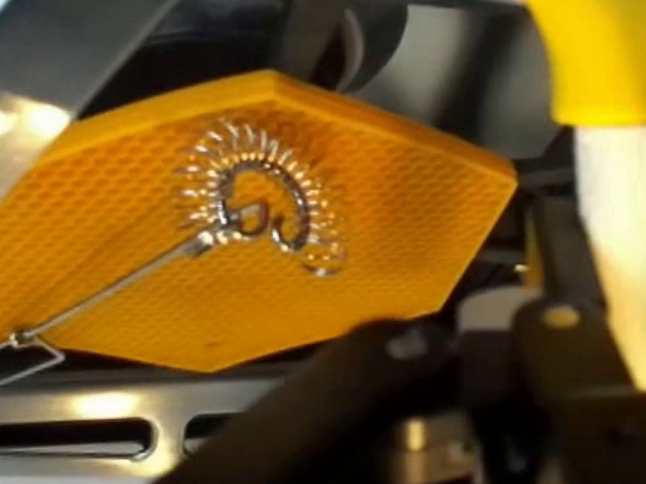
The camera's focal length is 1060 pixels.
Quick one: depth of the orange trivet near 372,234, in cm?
roughly 34 centimeters

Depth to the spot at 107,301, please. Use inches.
roughly 14 inches

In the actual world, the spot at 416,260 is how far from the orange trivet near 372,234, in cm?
roughly 3 centimeters

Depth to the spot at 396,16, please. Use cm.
roughly 35 centimeters

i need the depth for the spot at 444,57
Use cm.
roughly 37 centimeters

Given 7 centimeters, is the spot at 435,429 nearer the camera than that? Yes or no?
no

